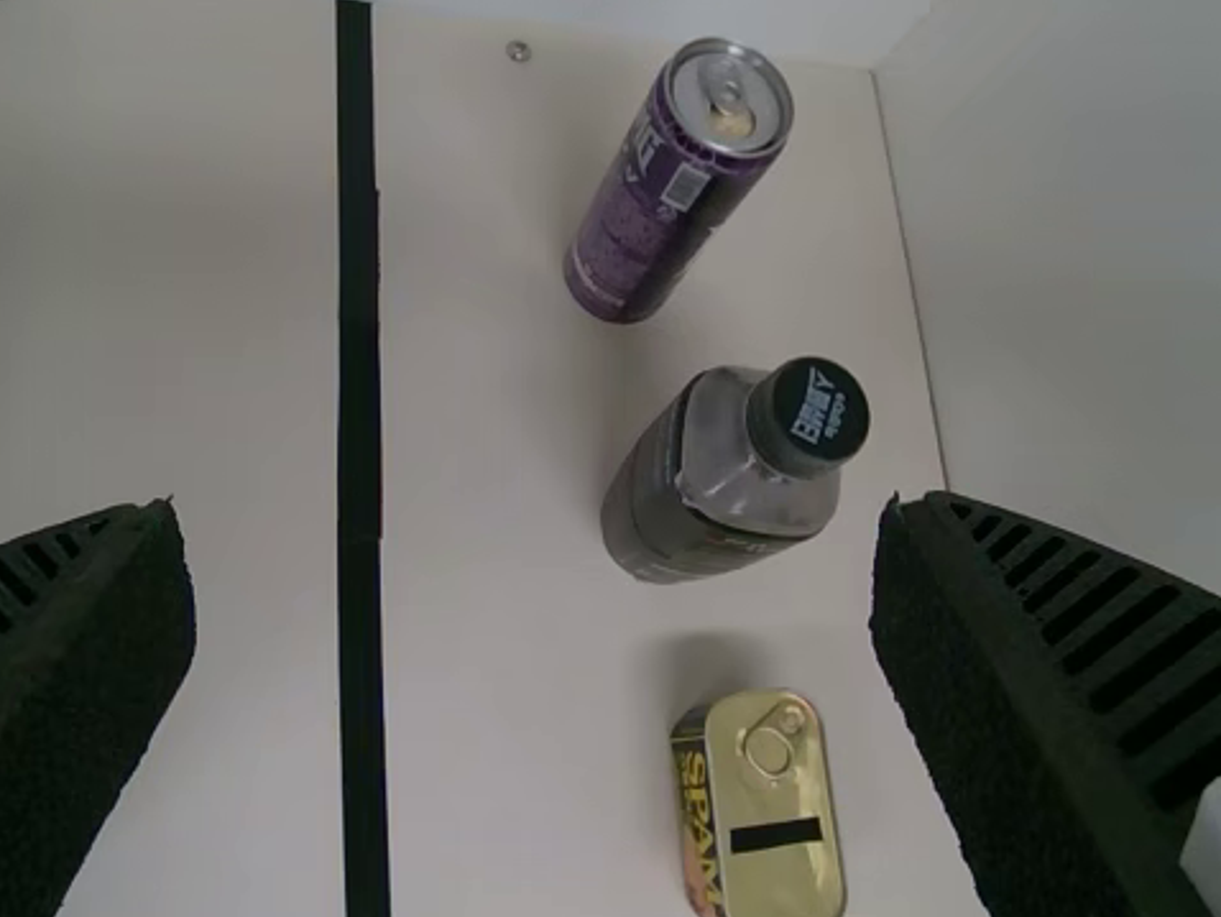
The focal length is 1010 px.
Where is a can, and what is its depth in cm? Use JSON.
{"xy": [708, 131], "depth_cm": 38.4}
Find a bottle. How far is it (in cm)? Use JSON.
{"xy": [731, 481], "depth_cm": 36.3}
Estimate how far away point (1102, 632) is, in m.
0.083
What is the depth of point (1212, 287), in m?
0.394
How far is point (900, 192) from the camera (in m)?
0.593
